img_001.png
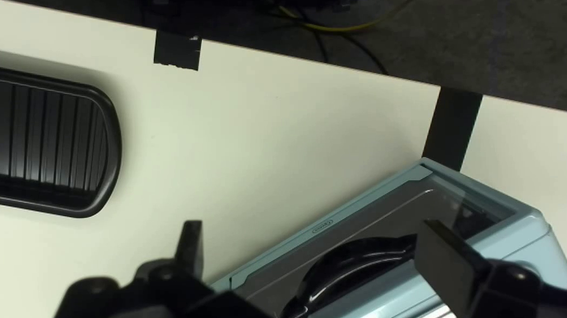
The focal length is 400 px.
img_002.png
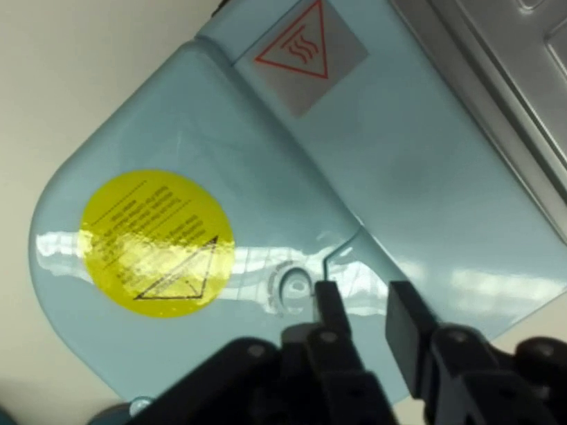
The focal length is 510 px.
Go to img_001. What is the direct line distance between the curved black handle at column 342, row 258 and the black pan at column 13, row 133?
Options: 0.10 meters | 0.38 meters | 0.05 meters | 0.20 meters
0.38 meters
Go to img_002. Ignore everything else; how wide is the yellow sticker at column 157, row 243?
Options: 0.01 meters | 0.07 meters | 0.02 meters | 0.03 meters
0.07 meters
